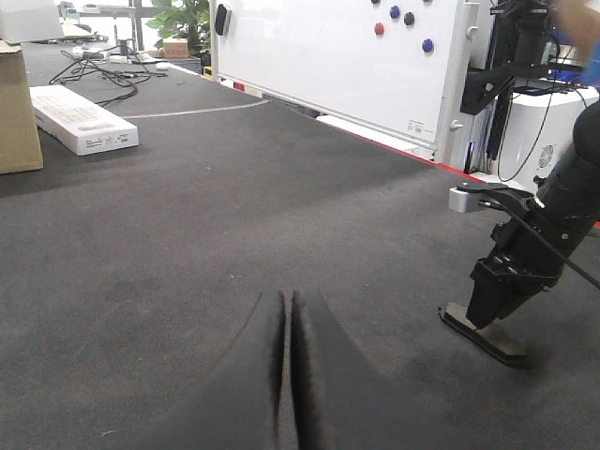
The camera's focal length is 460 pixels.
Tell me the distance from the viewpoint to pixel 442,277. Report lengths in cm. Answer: 63.4 centimeters
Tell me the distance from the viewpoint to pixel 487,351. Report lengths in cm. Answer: 50.0 centimeters
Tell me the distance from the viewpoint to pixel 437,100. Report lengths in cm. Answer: 106.3 centimeters
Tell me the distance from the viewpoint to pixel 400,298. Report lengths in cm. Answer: 58.6 centimeters
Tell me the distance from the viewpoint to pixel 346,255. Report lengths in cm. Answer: 67.7 centimeters
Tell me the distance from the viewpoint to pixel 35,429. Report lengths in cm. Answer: 39.1 centimeters
